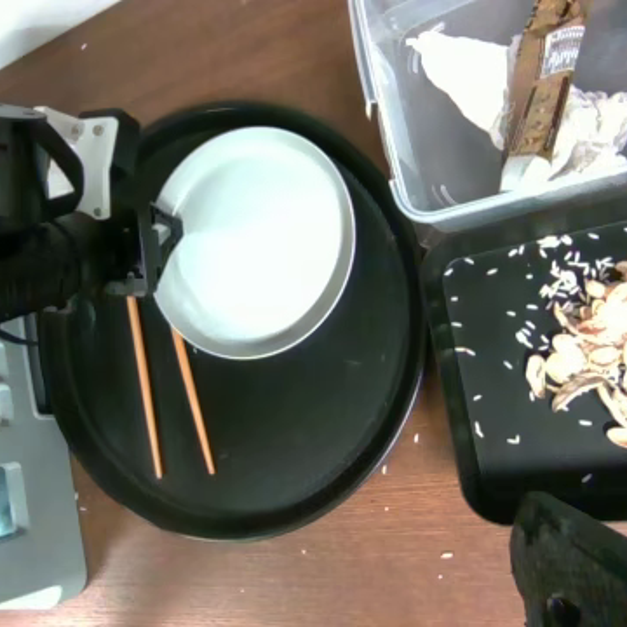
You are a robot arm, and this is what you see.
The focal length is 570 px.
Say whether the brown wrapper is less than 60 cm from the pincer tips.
Yes.

